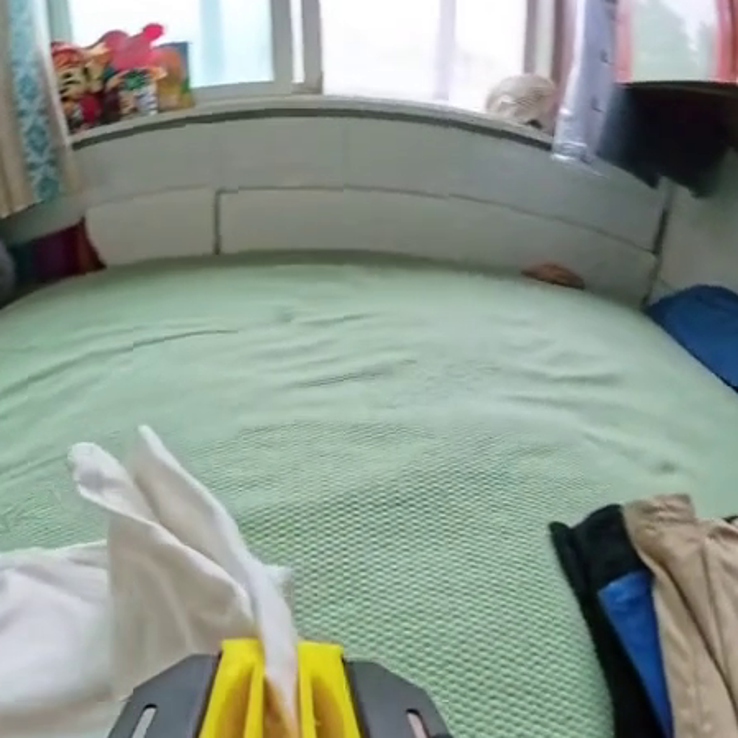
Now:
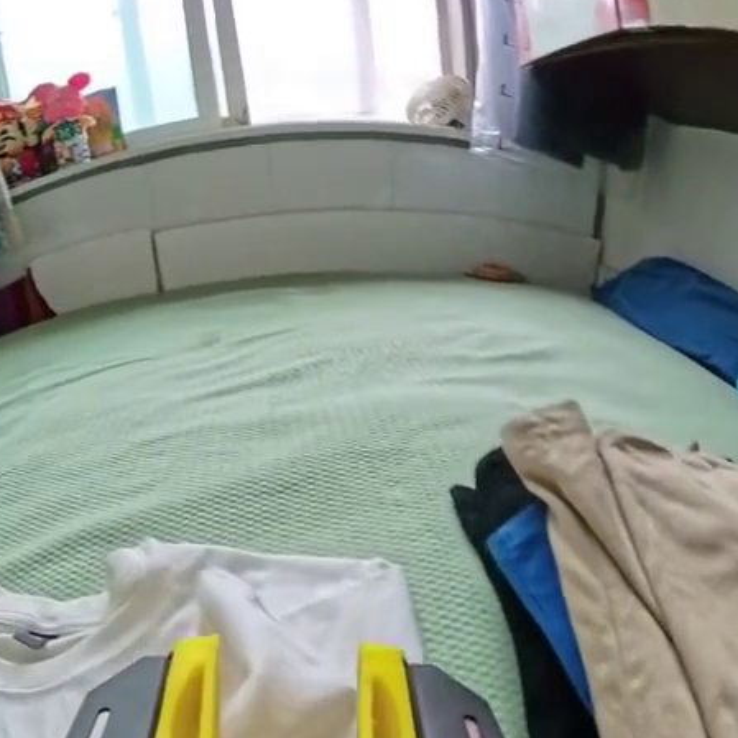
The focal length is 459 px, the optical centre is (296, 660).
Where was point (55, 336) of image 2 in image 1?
[108, 290]
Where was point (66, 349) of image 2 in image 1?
[124, 306]
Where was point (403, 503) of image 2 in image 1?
[507, 530]
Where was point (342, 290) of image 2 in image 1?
[406, 276]
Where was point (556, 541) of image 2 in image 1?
[660, 607]
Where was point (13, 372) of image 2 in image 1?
[70, 326]
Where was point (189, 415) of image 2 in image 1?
[288, 404]
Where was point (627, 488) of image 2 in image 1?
[716, 575]
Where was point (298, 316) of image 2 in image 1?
[369, 302]
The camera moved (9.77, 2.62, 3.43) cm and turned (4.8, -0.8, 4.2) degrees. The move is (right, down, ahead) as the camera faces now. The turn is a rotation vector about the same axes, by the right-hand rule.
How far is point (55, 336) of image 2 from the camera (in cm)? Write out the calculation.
In image 1: (108, 290)
Lens distortion: too large to triangulate
Depth by eye ≈ 86.9 cm
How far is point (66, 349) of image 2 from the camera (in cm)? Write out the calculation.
In image 1: (124, 306)
Lens distortion: too large to triangulate
Depth by eye ≈ 76.9 cm
